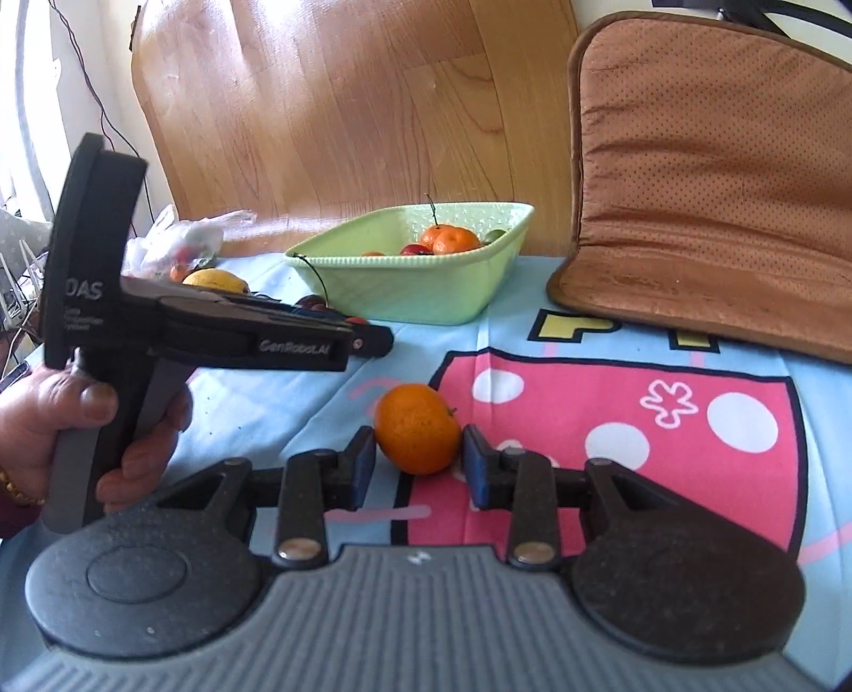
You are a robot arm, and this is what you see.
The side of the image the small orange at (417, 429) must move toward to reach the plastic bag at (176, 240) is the left.
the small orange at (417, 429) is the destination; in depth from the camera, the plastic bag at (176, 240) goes closer
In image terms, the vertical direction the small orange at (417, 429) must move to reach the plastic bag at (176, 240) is up.
